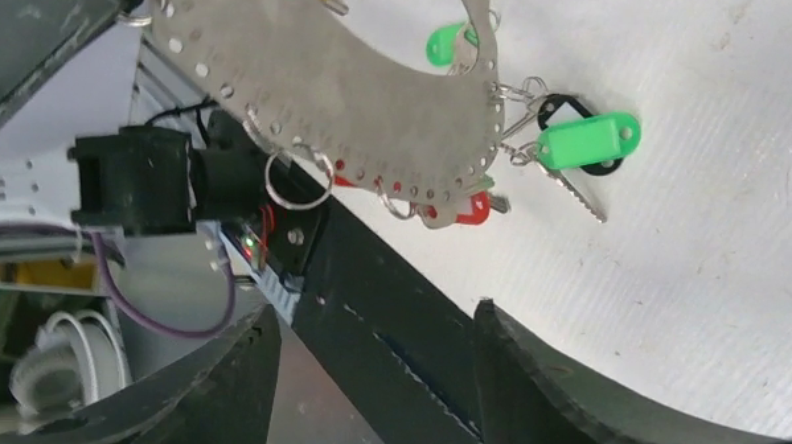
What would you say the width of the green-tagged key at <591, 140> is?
About 2.1 cm, judging by the image.
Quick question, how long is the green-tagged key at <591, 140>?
I make the green-tagged key at <591, 140> about 4.7 cm.
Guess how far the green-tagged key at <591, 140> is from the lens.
That's 27.1 cm.
